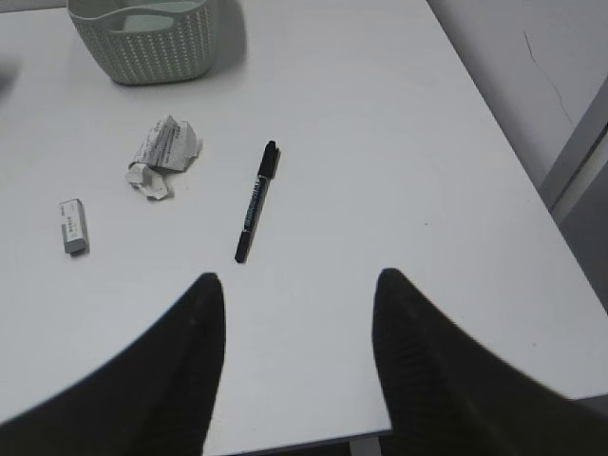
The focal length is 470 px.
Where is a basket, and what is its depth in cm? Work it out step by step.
Location: (144, 43)
Opposite edges: (85, 42), (216, 42)
Size in pixels = 216 − 85 = 131 px
Real size ≈ 13.1 cm
Distance = focal length × real size ÷ size in pixels = 470 × 13.1 ÷ 131 = 47.0 cm
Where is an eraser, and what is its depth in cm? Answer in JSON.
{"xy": [72, 211], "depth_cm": 40.4}
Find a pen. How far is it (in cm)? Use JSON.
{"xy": [267, 170], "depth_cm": 43.3}
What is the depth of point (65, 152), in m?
0.462
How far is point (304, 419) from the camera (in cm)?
30.8
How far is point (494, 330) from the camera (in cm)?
34.4
